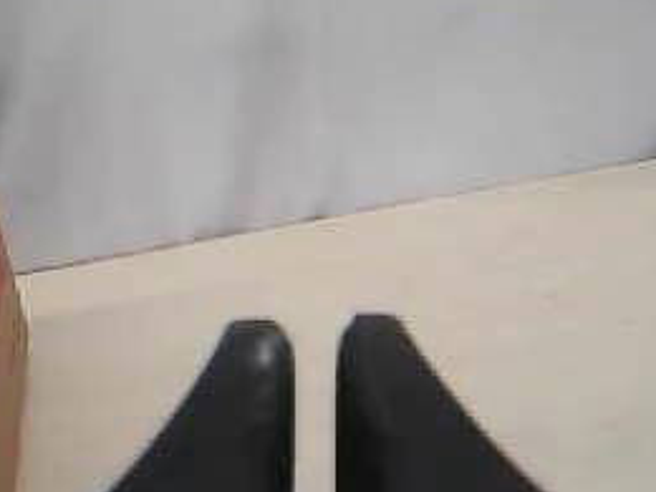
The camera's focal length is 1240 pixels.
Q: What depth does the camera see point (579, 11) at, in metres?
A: 0.687 m
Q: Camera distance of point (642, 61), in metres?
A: 0.706 m
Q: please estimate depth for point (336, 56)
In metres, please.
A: 0.676 m
